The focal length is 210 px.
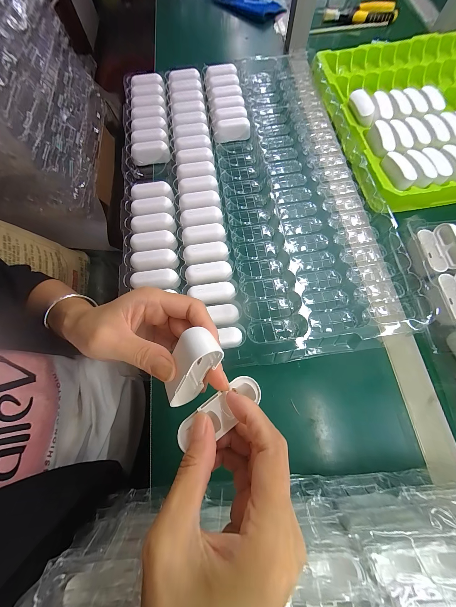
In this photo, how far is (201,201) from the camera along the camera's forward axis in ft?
1.062

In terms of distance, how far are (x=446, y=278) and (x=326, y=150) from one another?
27.9 cm

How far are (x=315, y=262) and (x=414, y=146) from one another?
0.254 metres

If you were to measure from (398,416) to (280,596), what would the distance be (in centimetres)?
25.7

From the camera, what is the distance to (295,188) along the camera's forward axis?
356mm

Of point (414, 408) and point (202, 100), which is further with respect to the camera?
point (202, 100)

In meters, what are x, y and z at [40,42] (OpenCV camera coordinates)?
(-0.521, -0.727, 0.594)

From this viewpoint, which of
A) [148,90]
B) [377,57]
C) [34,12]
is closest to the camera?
[148,90]

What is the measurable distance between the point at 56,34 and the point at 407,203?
3.680 feet

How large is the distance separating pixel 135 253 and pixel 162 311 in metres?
0.166

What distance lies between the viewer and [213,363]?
147mm

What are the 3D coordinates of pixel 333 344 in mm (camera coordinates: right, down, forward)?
(135, 52, 273)

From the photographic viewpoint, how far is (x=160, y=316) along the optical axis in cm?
17.3

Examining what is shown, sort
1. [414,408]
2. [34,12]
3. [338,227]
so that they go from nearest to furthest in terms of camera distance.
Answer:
1. [414,408]
2. [338,227]
3. [34,12]

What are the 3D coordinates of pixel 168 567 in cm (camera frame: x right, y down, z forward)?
(-2.6, 11.7, 9.5)

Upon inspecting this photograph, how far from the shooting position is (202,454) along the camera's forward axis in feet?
0.419

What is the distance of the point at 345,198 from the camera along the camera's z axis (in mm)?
346

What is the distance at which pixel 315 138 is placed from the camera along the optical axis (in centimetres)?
38.6

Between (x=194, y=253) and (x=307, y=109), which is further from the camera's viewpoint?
(x=307, y=109)

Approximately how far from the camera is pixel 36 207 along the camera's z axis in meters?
0.683

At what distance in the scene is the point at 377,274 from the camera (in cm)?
30.3

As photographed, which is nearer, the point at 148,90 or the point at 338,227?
the point at 338,227

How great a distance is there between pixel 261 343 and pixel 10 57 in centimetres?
87.0
